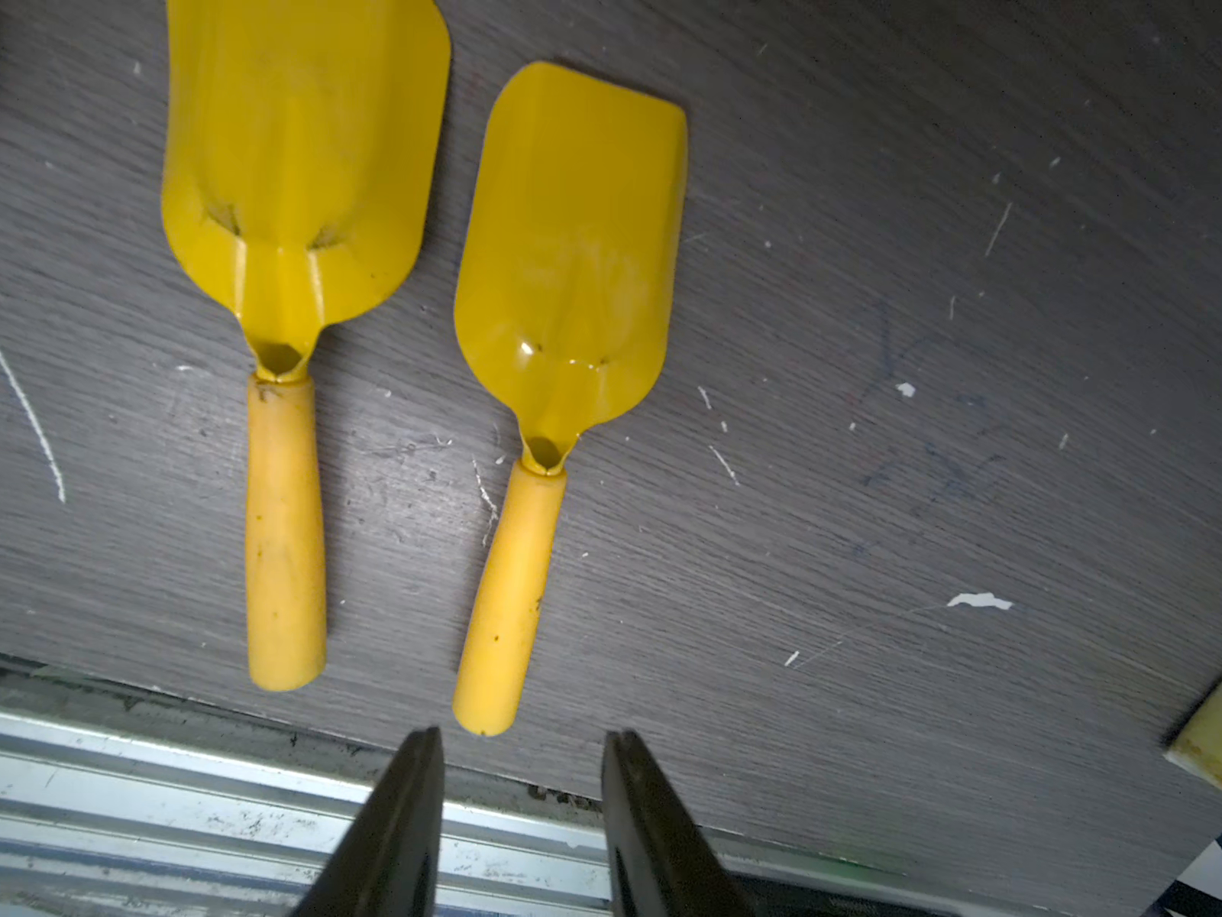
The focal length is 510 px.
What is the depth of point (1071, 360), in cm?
19.3
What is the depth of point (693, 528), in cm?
19.7
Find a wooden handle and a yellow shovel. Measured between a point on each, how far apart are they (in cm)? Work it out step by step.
Wooden handle: at (282, 529), depth ≈ 14.8 cm
Yellow shovel: at (562, 313), depth ≈ 13.7 cm
Offset in the image plane ≈ 9.7 cm
Depth offset = 14.8 - 13.7 = 1.1 cm
Distance = sqrt(offset in the image plane^2 + depth offset^2) = sqrt(9.7^2 + 1.1^2) = 9.8 cm
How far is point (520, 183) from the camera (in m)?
0.134
